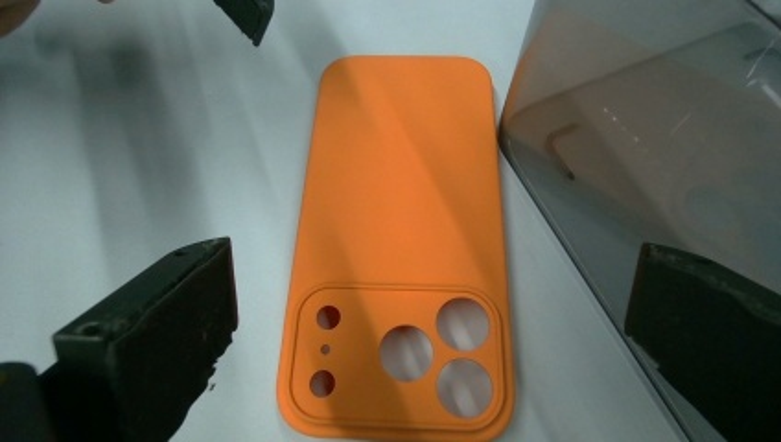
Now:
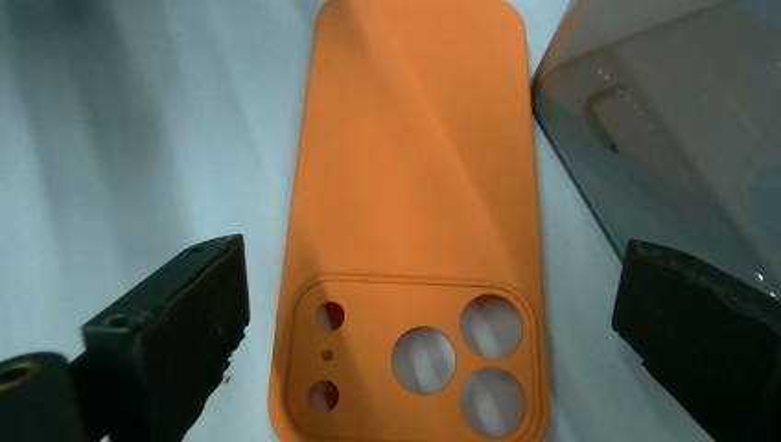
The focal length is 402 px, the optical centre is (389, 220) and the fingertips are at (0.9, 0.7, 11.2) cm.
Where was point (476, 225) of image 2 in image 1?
[450, 240]
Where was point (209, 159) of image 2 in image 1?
[231, 194]
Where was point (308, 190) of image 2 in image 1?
[311, 216]
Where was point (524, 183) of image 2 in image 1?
[490, 203]
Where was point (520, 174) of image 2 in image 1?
[486, 195]
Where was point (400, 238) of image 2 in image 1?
[387, 252]
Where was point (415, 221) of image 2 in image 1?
[399, 239]
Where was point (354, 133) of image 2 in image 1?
[349, 168]
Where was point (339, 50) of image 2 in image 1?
[338, 103]
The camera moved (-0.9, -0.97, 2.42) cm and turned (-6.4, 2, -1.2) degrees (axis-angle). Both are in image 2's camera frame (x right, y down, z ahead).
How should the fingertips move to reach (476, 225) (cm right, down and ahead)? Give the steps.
In image 1: (450, 240)
Lens distortion: small
Corrected for the turn = (450, 240) rotated by (6.4, -2, 1.2) degrees = (436, 196)
Disparity in x = 436 - 476 = -40 px
Pixels from centre = 436 - 389 = 47 px
Depth = (focal length · move right - pixels from centre · move ahead) / disparity = (402 · (-0.9) - 47 · 2.42) / (-40) = (-361.8 - 113.74) / (-40) = -475.54 / (-40) = 11.9 cm
Right of the camera = (x - centre x) · depth / focal length = (476 - 389) · 11.9 / 402 = 2.6 cm
Down from the camera = (y - centre y) · depth / focal length = (225 - 220) · 11.9 / 402 = 0.1 cm
From the fingertips = (right, down, depth) - fingertips = (2.6, 0.1, 11.9) - (0.9, 0.7, 11.2) = (1.7, -0.6, 0.7) cm
Between the fingers? maybe
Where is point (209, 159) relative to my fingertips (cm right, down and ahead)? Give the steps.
In image 1: (231, 194)
Lens distortion: small
Corrected for the turn = (231, 194) rotated by (6.4, -2, 1.2) degrees = (213, 144)
Disparity in y = 144 - 159 = -15 px
Pixels from centre = 144 - 220 = -76 px
Depth = (focal length · move down - pixels from centre · move ahead) / disparity = (402 · (-0.97) - (-76) · 2.42) / (-15) = (-389.94 - (-183.92)) / (-15) = -206.02 / (-15) = 13.7 cm
Right of the camera = (x - centre x) · depth / focal length = (209 - 389) · 13.7 / 402 = -6.1 cm
Down from the camera = (y - centre y) · depth / focal length = (159 - 220) · 13.7 / 402 = -2.1 cm
From the fingertips = (right, down, depth) - fingertips = (-6.1, -2.1, 13.7) - (0.9, 0.7, 11.2) = (-7.0, -2.8, 2.5) cm
Between the fingers? no
